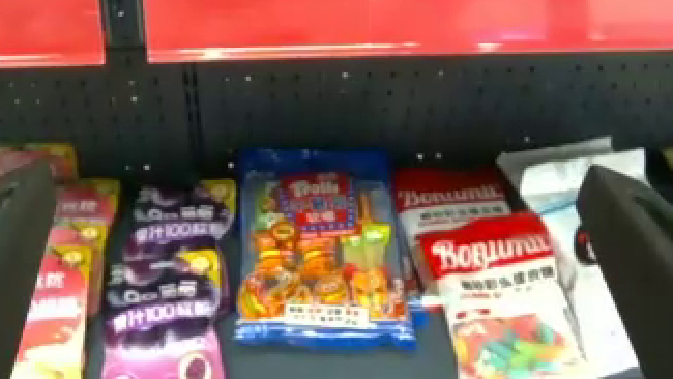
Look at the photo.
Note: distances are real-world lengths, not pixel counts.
pixel (328, 334) distance from pixel (479, 117)	31.5 cm.
pixel (454, 237) z-depth	65.8 cm.
the snack packets near (322, 247) distance from viewpoint	64.2 cm.
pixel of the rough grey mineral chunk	Not visible.
